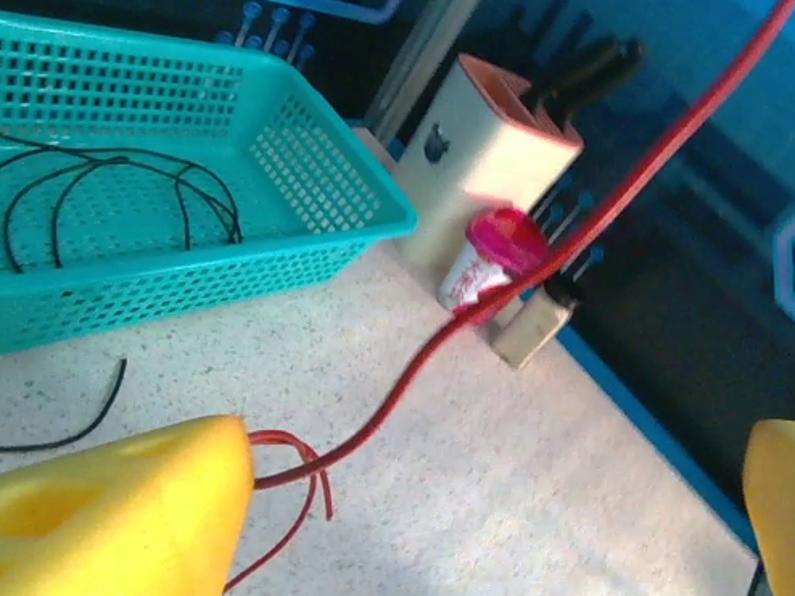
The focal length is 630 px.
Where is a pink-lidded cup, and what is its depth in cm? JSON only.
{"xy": [504, 247], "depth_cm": 61.6}
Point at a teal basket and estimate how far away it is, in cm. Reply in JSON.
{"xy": [71, 86], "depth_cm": 51.1}
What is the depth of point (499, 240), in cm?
61.8
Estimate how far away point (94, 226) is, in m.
0.486
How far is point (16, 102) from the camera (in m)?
0.484
